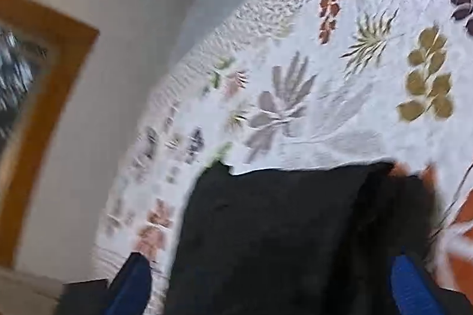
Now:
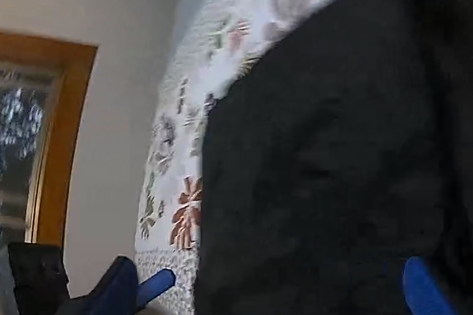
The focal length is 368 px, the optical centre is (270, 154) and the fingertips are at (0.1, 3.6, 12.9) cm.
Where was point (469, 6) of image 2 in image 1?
[399, 221]
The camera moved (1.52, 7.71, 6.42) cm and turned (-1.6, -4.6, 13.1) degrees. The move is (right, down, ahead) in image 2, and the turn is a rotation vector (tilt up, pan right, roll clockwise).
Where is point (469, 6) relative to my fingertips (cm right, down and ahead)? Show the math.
Same point in image 1: (399, 221)
Lens distortion: too large to triangulate
Depth by eye ≈ 15.4 cm
Right of the camera ≈ 10.0 cm
Down from the camera ≈ -7.4 cm
From the fingertips = (right, down, depth) − fingertips = (10.0, -7.4, 15.4) − (0.1, 3.6, 12.9) = (9.9, -11.0, 2.5) cm
If I closed now, would that point be between the fingertips? no
